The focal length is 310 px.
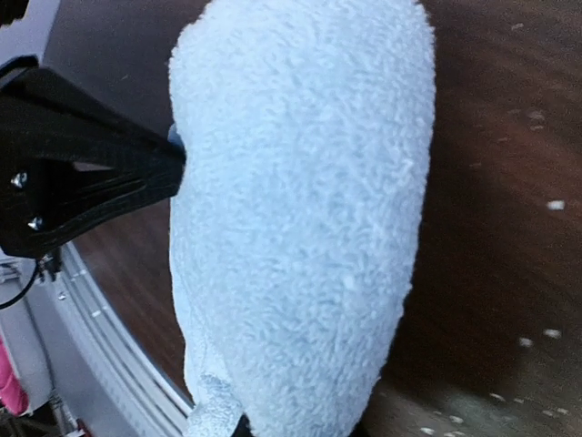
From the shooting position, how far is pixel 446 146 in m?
0.085

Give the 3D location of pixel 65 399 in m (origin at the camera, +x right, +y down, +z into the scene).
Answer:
(-0.451, 0.358, 0.413)

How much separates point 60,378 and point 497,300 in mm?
640

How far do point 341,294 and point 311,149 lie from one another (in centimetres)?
3.4

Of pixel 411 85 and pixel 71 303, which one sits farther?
pixel 71 303

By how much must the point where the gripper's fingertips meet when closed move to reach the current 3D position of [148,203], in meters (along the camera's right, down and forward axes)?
(-0.058, -0.060, 0.018)

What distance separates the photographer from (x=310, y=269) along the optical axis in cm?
6.9

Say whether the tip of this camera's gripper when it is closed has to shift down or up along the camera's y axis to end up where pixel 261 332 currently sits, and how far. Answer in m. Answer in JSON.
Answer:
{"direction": "up", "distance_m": 0.028}

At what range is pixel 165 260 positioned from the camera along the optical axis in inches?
6.32

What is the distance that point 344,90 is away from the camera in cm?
6.7

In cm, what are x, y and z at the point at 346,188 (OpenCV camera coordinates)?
(1.2, -0.6, 6.9)

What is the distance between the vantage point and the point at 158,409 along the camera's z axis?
0.640 feet

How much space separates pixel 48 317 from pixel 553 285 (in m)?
0.554

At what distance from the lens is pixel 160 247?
0.530ft

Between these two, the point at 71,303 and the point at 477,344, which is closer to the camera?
the point at 477,344

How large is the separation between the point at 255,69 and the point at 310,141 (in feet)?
0.081

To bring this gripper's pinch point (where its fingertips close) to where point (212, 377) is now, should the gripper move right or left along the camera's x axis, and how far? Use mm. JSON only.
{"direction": "left", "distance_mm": 35}

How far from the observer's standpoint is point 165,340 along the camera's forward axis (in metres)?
0.173

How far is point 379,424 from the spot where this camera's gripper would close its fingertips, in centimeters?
4.7

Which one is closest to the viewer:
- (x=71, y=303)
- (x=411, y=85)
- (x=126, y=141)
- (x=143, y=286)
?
(x=411, y=85)

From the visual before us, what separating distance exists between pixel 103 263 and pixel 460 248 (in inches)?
9.39

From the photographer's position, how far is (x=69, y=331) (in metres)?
0.288

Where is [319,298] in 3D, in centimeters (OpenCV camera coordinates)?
(0.5, 1.8, 6.8)

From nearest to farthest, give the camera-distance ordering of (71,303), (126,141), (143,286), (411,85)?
(411,85), (126,141), (143,286), (71,303)

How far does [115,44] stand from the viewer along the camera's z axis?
17.9cm

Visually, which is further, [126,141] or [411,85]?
[126,141]

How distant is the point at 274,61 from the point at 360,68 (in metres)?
0.021
